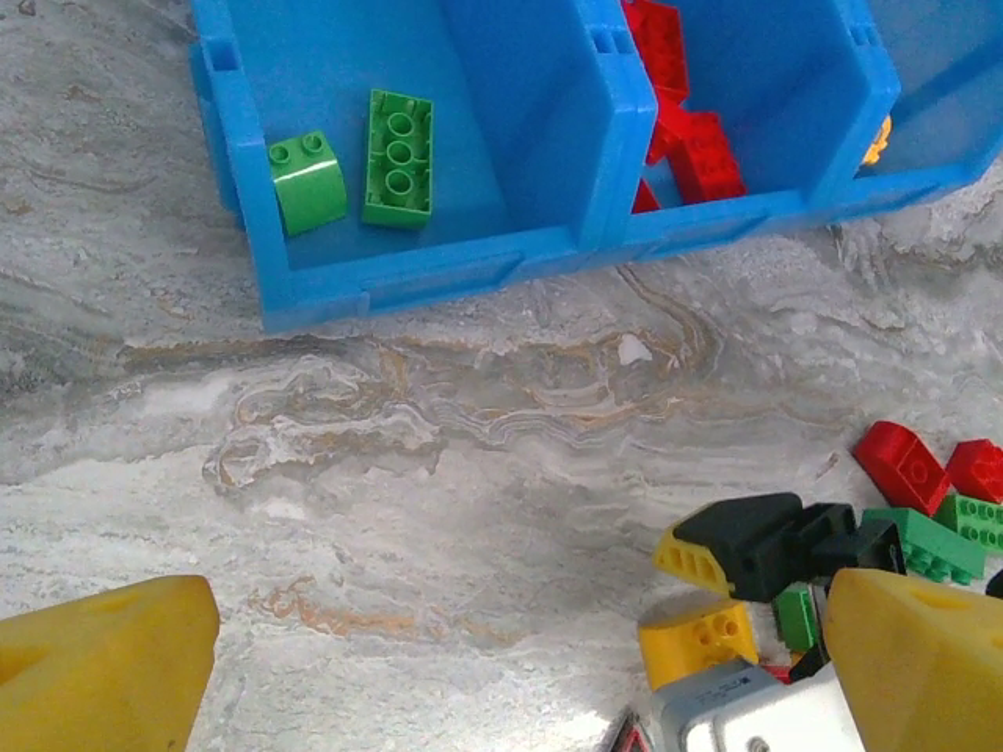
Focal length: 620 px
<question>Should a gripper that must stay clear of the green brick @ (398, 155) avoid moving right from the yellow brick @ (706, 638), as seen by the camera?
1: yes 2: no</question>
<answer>2</answer>
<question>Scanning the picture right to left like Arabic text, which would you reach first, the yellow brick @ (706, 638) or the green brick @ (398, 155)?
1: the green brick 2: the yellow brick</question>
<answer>2</answer>
